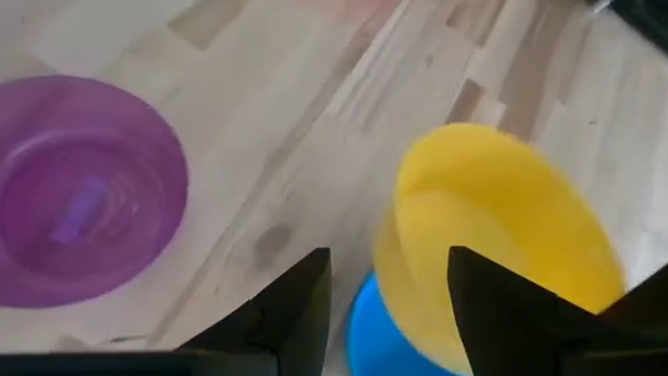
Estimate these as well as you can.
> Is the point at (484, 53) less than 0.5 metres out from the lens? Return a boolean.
True
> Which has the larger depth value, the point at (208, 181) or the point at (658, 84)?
The point at (658, 84).
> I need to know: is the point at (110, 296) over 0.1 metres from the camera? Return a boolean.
True
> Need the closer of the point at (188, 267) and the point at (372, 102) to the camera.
The point at (188, 267).
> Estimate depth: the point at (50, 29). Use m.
0.274 metres.
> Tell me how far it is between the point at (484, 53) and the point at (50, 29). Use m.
0.344 metres.
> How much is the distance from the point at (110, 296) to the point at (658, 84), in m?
0.573 metres.
